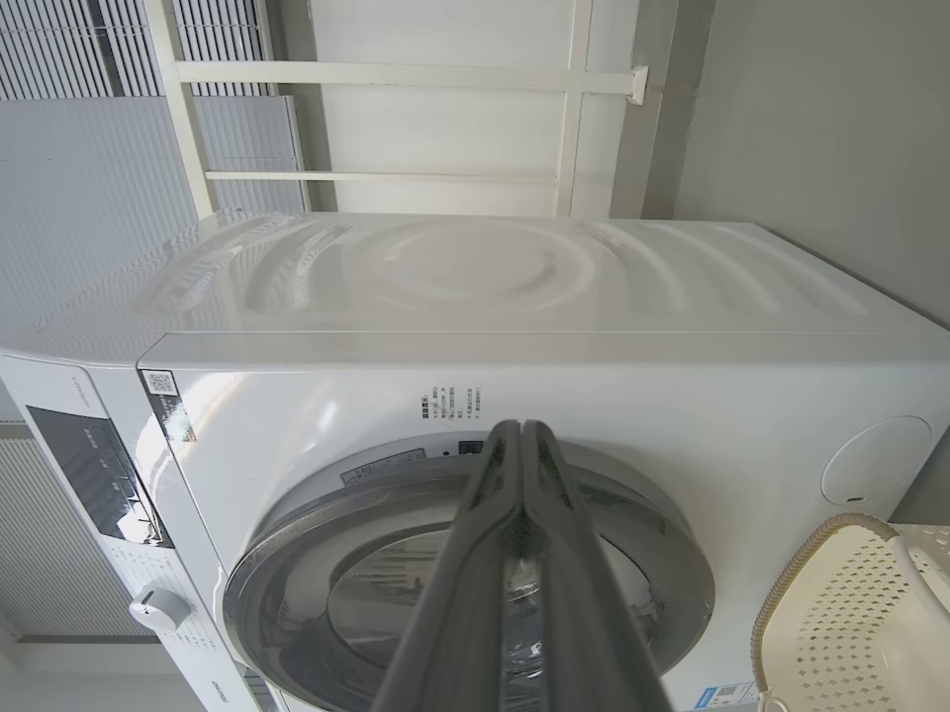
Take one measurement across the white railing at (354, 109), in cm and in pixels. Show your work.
Real span ≈ 77.4 cm
Opposite edges: (169, 109), (581, 109)
Span in pixels = 581 - 169 = 412 px
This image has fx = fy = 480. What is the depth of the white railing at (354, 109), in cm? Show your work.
Distance = focal length · real span / span in pixels = 480 · 77.4 / 412 = 90.2 cm
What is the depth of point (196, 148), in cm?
87.0
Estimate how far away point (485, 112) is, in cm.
101.4
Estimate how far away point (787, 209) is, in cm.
66.5
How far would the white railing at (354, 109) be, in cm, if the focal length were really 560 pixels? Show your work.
Distance = focal length · real span / span in pixels = 560 · 77.4 / 412 = 105.2 cm
